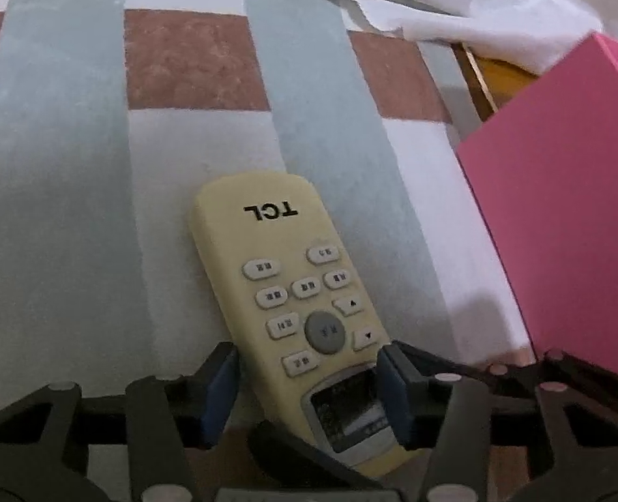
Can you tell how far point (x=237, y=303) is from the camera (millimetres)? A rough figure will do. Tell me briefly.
Relative to the camera, point (x=237, y=303) sits at a depth of 156 millimetres.
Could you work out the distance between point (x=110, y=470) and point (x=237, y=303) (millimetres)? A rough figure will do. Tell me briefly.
In the real scene, point (x=110, y=470) and point (x=237, y=303) are separated by 71 millimetres, point to point.
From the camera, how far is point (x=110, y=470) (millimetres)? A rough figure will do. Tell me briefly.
The camera is separated from point (x=110, y=470) by 138 millimetres.
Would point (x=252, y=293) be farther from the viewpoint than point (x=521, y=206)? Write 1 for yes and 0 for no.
0
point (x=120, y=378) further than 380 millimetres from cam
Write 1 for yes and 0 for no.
0
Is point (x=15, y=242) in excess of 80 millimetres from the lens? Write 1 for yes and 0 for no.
1
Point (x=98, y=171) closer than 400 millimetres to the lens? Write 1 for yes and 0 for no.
1
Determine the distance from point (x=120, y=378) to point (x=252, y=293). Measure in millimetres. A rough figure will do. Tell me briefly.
A straight line from point (x=120, y=378) to point (x=252, y=293) would be 55 millimetres long.
